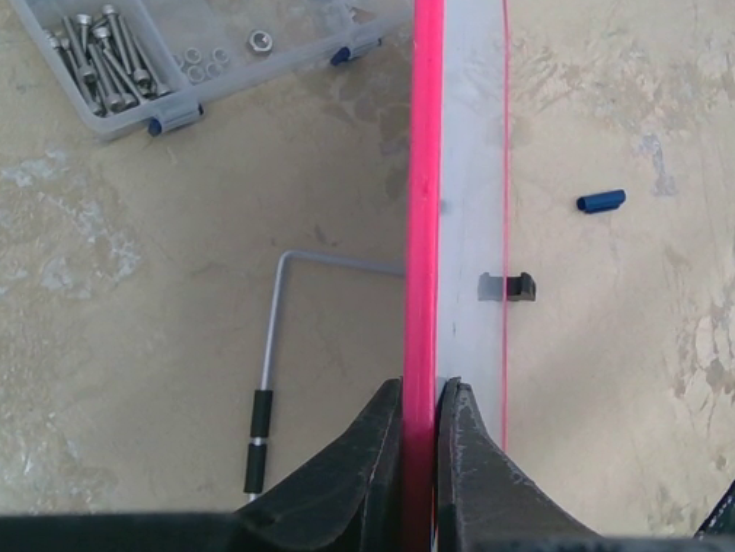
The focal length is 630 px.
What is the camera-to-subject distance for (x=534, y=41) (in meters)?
0.462

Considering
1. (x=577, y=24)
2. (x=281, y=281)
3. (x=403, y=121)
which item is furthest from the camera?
(x=577, y=24)

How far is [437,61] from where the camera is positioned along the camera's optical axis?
12.6cm

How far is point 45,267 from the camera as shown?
336 mm

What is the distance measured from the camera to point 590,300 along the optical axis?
0.456m

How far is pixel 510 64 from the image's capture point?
1.488ft

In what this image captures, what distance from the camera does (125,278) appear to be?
0.348m

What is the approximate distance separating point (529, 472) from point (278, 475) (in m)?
0.174

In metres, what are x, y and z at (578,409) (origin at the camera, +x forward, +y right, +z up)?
(0.442, 0.156, -0.099)

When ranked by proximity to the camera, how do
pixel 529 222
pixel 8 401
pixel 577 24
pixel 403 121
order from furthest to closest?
pixel 577 24 → pixel 529 222 → pixel 403 121 → pixel 8 401

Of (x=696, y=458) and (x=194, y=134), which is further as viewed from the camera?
(x=696, y=458)

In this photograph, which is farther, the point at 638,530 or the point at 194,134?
the point at 638,530

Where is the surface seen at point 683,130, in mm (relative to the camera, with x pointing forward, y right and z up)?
(511, 273, 127)

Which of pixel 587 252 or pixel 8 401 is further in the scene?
pixel 587 252

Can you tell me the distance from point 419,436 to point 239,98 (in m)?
0.308

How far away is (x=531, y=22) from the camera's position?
0.463m

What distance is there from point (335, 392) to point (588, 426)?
19.8 centimetres

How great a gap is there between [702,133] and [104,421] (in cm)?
50.6

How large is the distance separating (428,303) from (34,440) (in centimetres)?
27.9

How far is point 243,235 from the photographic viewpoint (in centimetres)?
37.1

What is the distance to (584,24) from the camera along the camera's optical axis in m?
0.481

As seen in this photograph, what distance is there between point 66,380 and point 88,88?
148 mm

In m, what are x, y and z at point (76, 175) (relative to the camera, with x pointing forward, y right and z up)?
(0.345, -0.147, 0.051)
